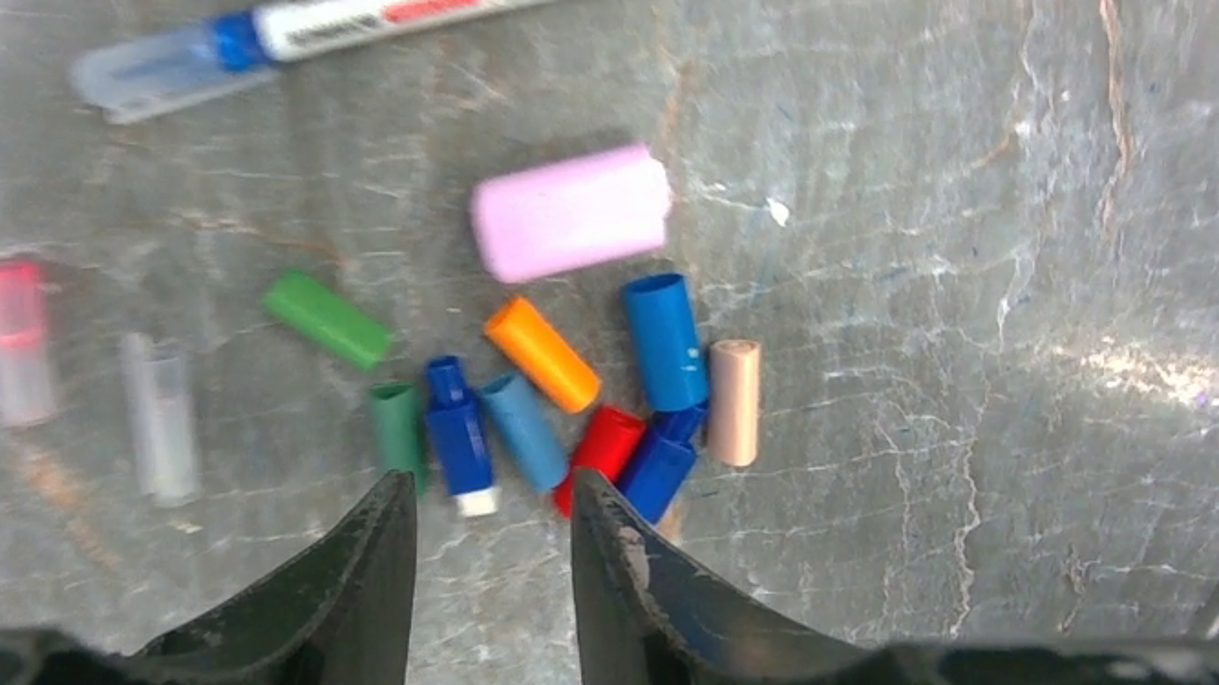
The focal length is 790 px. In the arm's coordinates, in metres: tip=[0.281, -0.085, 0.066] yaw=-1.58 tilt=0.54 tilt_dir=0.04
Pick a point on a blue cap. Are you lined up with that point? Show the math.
Blue cap: at (508, 399)
Spot straight below the gripper: (498, 398)
Error right in the picture ≈ 0.002 m
Error up in the picture ≈ 0.000 m
Picture right, in the arm's axes = (cos(yaw), sin(yaw)) = (cos(-1.58), sin(-1.58)) = (-0.009, -1.000)
Picture up, in the arm's axes = (-sin(yaw), cos(yaw)) = (1.000, -0.009)
Move = error right × picture right + error up × picture up = 0.002 × (-0.009, -1.000) + 0.000 × (1.000, -0.009) = (0.000, -0.002) m
Target = tip + move = (0.281, -0.085) + (0.000, -0.002) = (0.281, -0.087) m
Distance to move = √(0.000² + (-0.002)²) = 0.002 m
Lined up (within 0.02 m)? 0.002 < 0.02, so yes
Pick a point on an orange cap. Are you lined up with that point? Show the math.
Orange cap: at (519, 331)
Spot straight below the gripper: (498, 398)
Error right in the picture ≈ 0.005 m
Error up in the picture ≈ 0.017 m
Picture right, in the arm's axes = (cos(yaw), sin(yaw)) = (cos(-1.58), sin(-1.58)) = (-0.009, -1.000)
Picture up, in the arm's axes = (-sin(yaw), cos(yaw)) = (1.000, -0.009)
Move = error right × picture right + error up × picture up = 0.005 × (-0.009, -1.000) + 0.017 × (1.000, -0.009) = (0.017, -0.005) m
Target = tip + move = (0.281, -0.085) + (0.017, -0.005) = (0.298, -0.090) m
Distance to move = √(0.017² + (-0.005)²) = 0.018 m
Lined up (within 0.02 m)? 0.018 < 0.02, so yes
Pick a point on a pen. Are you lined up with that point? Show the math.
Pen: at (185, 66)
Spot straight below the gripper: (498, 398)
Error right in the picture ≈ -0.067 m
Error up in the picture ≈ 0.076 m
Picture right, in the arm's axes = (cos(yaw), sin(yaw)) = (cos(-1.58), sin(-1.58)) = (-0.009, -1.000)
Picture up, in the arm's axes = (-sin(yaw), cos(yaw)) = (1.000, -0.009)
Move = error right × picture right + error up × picture up = -0.067 × (-0.009, -1.000) + 0.076 × (1.000, -0.009) = (0.077, 0.066) m
Target = tip + move = (0.281, -0.085) + (0.077, 0.066) = (0.358, -0.019) m
Distance to move = √(0.077² + 0.066²) = 0.101 m
Lined up (within 0.02 m)? 0.101 ≥ 0.02, so no
